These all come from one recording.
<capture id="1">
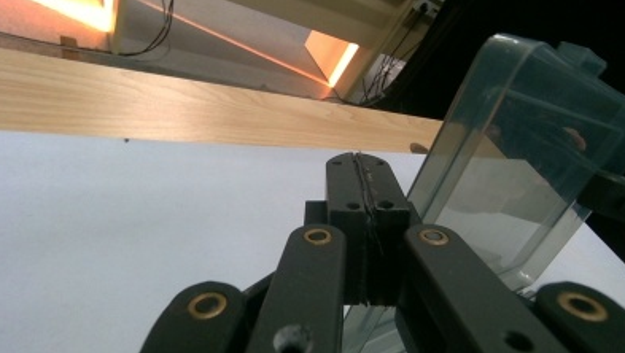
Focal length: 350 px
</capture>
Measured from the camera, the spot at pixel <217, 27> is 74.0in away.
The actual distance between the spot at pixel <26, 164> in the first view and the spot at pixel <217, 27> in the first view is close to 75.6in.
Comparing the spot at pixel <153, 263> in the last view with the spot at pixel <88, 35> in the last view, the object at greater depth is the spot at pixel <88, 35> in the last view.
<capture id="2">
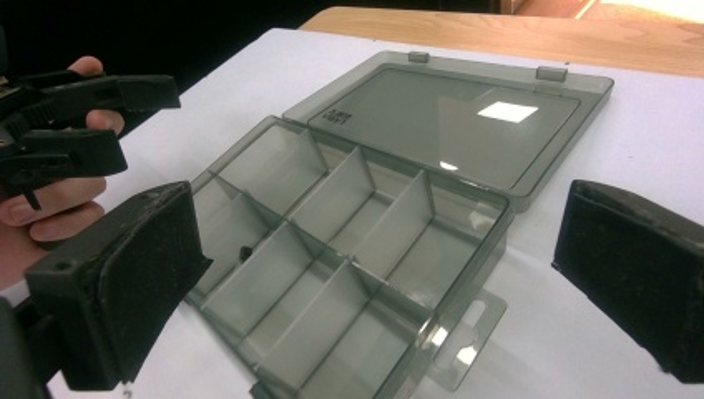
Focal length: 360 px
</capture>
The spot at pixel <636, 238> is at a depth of 2.4in.
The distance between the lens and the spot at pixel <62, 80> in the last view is 9.8in.
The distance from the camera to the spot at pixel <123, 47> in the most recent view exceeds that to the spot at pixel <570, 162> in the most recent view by 14.5in.
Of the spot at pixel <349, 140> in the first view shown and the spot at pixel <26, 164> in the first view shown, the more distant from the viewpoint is the spot at pixel <349, 140> in the first view shown.
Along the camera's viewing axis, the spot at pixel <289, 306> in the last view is 8.4in out.
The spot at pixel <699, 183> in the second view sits 7.3in from the camera.
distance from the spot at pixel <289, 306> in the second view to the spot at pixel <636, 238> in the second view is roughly 7.3in
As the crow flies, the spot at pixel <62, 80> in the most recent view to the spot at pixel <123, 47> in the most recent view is 16.4in.
